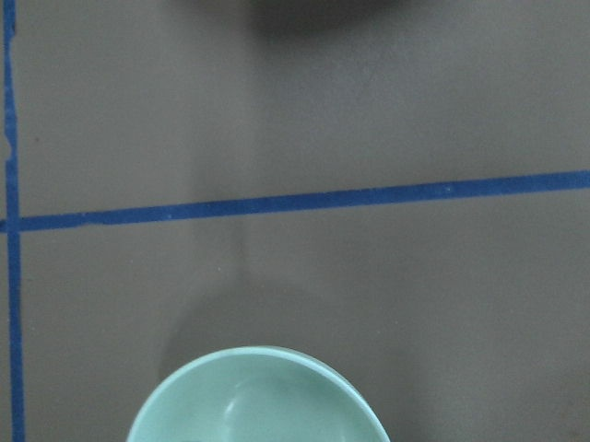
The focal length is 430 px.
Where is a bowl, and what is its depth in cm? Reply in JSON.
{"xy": [244, 393], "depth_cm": 24.9}
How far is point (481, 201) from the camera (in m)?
0.24
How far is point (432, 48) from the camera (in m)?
0.25
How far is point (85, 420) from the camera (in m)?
0.27
